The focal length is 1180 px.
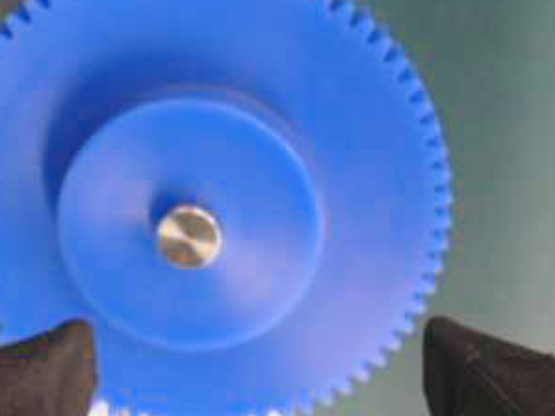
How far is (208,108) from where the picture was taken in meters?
0.20

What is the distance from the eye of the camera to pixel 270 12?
0.21m

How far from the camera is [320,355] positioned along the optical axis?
0.750 feet

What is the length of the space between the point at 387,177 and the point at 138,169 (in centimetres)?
4.5

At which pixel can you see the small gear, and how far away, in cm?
(277, 75), 21.2 cm

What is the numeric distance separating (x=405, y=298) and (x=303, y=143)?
0.120ft

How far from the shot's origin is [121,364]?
22.8cm

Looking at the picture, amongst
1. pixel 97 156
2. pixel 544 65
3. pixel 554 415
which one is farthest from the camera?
pixel 544 65

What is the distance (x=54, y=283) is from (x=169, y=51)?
0.05 m

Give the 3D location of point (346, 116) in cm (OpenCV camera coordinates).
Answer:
(1.2, -1.6, 21.4)

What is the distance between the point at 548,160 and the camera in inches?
12.08

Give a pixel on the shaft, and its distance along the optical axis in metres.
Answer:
[190, 236], 0.210 metres

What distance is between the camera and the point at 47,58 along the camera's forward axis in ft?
0.70

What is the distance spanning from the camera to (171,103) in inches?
8.07

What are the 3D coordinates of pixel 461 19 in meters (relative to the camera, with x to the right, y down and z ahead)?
(0.045, -0.047, 0.295)

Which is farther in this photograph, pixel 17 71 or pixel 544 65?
pixel 544 65

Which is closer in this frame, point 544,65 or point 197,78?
point 197,78

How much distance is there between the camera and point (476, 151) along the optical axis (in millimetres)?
307

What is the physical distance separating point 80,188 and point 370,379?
5.56 inches
